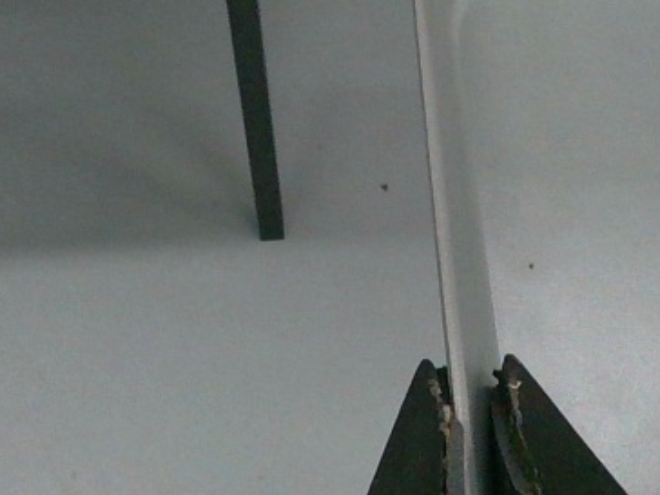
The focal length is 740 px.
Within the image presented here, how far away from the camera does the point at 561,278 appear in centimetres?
11.3

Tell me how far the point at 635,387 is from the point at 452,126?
2.09 inches

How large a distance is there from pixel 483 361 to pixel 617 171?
45 millimetres

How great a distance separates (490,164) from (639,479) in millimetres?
56

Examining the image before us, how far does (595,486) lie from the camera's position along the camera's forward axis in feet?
0.235

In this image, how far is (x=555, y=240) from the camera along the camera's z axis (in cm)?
11.7

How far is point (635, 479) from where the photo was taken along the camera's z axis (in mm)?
97

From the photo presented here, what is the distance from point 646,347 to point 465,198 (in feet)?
0.121

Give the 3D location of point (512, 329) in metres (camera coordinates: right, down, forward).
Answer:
(0.028, 0.012, 0.110)

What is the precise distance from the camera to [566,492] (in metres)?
0.071

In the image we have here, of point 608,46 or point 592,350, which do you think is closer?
point 592,350

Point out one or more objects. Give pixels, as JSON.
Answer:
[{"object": "grey floor", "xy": [77, 222]}]

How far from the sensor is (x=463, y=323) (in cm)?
10.7

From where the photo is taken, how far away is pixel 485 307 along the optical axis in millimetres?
111

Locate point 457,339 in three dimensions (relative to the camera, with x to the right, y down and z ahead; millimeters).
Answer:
(17, 12, 95)

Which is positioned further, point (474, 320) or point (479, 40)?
point (479, 40)

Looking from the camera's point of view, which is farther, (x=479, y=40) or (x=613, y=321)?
(x=479, y=40)

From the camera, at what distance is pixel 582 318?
0.361ft
